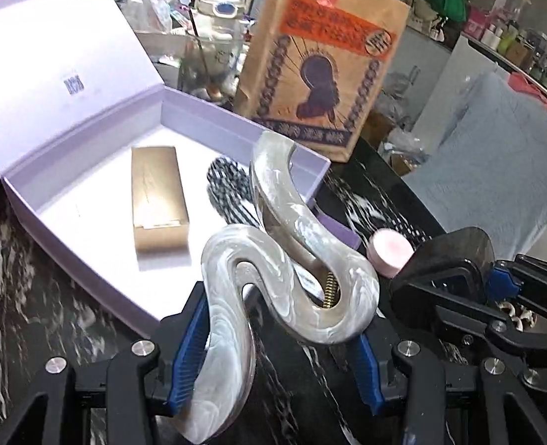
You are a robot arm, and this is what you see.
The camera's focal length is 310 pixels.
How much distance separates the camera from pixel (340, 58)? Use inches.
11.7in
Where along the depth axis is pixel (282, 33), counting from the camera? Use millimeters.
263mm
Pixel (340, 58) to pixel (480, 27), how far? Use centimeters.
161.0cm
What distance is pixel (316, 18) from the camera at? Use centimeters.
25.7cm
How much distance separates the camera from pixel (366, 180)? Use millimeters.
398mm
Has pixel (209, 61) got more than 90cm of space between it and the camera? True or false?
false
